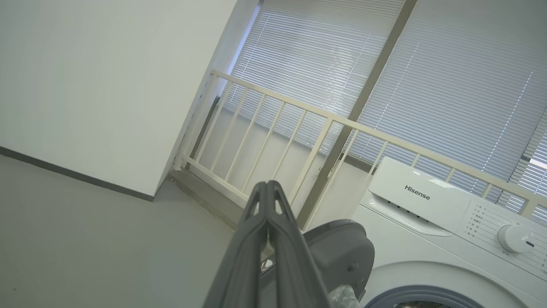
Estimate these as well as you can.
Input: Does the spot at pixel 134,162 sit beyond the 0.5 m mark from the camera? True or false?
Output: true
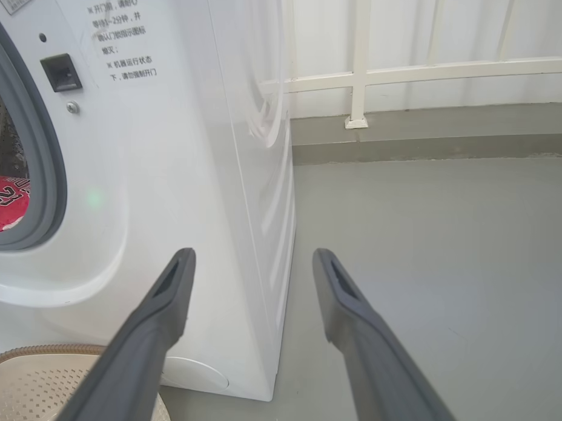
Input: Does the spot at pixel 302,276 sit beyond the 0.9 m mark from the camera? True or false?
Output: false
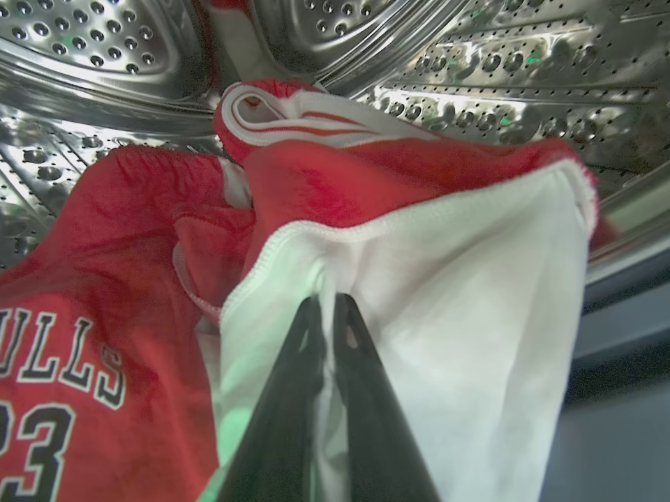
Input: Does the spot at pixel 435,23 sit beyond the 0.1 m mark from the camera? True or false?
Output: true
